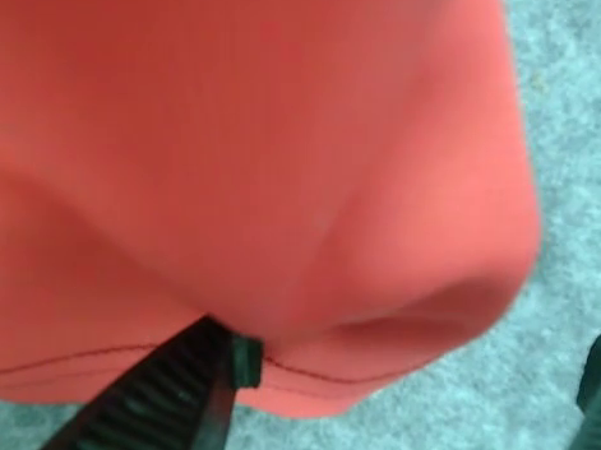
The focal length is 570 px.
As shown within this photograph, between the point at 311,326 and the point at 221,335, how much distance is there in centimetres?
2.2

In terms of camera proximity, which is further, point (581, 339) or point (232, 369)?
point (581, 339)

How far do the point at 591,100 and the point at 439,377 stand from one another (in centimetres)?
7.9

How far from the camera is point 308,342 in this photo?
0.414 feet

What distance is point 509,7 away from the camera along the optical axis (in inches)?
5.58

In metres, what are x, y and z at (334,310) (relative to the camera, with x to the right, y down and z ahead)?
(0.007, 0.018, 0.124)

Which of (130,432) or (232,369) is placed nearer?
(130,432)

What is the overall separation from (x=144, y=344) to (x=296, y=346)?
0.032 metres

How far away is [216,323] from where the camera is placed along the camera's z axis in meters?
0.116

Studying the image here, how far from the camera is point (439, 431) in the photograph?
0.443 ft

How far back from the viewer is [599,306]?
0.450ft

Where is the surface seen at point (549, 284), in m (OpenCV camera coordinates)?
(0.060, 0.015, 0.138)

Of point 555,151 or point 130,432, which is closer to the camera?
point 130,432

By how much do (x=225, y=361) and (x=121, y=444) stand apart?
1.04 inches

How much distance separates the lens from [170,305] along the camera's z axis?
12.7 cm

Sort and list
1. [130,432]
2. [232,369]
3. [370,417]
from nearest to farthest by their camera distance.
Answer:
1. [130,432]
2. [232,369]
3. [370,417]

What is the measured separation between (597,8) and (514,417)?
10.4 cm

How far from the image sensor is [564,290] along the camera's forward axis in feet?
0.452

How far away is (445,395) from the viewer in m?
0.136

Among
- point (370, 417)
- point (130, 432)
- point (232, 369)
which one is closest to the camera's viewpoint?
point (130, 432)

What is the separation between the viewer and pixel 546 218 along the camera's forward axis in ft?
0.455

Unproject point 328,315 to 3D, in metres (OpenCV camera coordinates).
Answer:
(0.006, 0.019, 0.124)
